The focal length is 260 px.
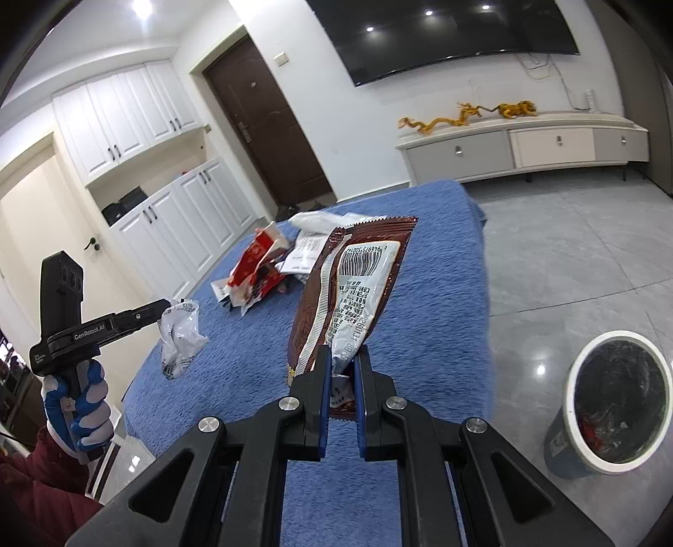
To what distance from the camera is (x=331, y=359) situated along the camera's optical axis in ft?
0.35

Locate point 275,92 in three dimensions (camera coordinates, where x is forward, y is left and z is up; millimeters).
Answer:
(1890, 627, 1836)

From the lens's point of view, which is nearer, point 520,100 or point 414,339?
point 414,339

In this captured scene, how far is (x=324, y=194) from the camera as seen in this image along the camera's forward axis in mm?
2529

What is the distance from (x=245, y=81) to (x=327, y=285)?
2.81 m

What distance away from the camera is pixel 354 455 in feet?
0.54

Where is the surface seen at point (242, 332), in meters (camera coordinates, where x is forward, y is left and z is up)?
(0.353, 0.143, -0.066)

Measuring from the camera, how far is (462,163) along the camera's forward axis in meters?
1.17

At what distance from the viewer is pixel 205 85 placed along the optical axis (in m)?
1.81

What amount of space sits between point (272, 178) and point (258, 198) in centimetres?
27.8

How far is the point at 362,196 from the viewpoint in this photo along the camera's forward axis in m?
1.81

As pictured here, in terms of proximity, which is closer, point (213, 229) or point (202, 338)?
point (202, 338)

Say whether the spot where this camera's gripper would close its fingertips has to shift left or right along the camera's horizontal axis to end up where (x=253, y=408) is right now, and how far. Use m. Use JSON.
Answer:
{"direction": "left", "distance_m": 0.093}

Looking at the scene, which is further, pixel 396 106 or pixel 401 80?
pixel 396 106

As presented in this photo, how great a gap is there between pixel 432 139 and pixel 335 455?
1.40 m

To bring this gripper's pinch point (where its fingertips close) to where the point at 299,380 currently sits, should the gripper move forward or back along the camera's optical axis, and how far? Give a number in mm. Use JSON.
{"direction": "back", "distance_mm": 38}

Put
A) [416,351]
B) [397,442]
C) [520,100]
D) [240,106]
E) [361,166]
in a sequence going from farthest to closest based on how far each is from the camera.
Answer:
[240,106] → [361,166] → [520,100] → [416,351] → [397,442]

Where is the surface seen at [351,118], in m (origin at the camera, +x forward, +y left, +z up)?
(1.428, -0.064, 1.092)

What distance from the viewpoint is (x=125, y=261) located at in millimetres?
1390

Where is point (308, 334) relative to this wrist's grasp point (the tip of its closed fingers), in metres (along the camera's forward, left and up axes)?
(0.005, 0.018, 0.011)

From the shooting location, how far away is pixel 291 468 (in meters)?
0.17

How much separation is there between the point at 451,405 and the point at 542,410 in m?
0.53

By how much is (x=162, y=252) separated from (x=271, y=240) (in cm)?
185.5

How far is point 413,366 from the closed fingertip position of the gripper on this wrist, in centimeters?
10.0

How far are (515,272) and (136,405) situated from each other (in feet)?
3.74

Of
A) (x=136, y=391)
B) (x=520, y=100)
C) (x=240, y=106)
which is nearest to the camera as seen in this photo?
(x=136, y=391)

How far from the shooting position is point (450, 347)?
0.20m
